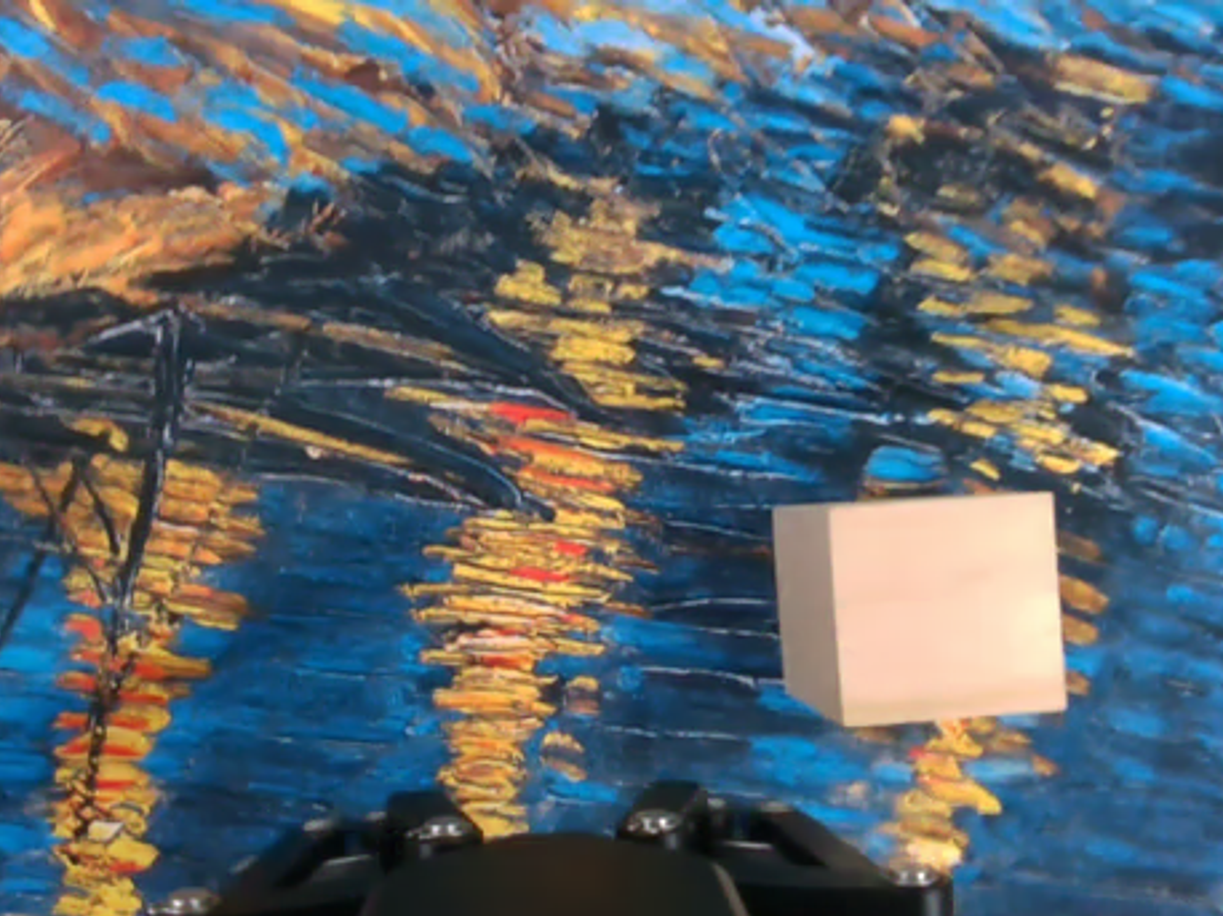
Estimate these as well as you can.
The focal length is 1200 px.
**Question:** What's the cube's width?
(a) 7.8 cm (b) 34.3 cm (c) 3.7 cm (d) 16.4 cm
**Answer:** a

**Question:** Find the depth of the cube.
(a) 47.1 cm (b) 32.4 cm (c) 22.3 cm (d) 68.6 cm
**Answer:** b

